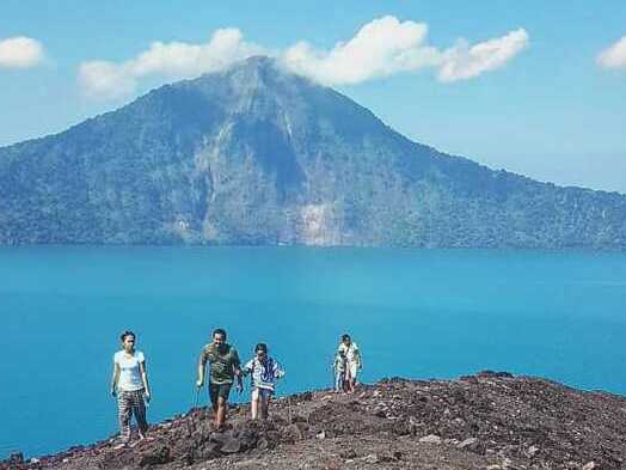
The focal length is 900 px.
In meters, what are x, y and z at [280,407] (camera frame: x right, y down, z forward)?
(-0.86, 4.53, 23.78)

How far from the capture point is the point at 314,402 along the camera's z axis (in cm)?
2398

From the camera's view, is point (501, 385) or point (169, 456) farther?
point (501, 385)

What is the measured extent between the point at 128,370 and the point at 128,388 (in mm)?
383

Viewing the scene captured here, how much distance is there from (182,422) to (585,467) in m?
10.4

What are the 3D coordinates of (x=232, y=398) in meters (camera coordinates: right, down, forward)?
(-4.94, 10.04, 55.44)

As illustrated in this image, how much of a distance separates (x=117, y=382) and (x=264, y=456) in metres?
3.94

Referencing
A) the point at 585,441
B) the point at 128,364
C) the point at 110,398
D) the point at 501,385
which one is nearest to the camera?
the point at 128,364

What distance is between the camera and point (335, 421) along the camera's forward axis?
19843 millimetres

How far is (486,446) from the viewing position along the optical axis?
748 inches

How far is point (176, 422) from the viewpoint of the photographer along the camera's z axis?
79.0ft

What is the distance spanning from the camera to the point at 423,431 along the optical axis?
19655mm

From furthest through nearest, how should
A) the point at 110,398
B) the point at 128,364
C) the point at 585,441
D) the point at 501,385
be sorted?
1. the point at 110,398
2. the point at 501,385
3. the point at 585,441
4. the point at 128,364

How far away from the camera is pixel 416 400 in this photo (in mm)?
22624

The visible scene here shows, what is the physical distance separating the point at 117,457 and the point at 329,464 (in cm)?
604

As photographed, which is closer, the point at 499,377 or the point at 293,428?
the point at 293,428

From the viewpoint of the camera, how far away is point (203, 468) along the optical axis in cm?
1686

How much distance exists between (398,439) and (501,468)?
2.46 meters

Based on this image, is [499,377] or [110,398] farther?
[110,398]

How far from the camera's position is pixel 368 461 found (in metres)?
16.0

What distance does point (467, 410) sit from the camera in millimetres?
22515

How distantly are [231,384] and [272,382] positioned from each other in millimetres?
1098

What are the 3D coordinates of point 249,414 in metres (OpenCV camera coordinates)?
(-1.60, 4.49, 22.64)
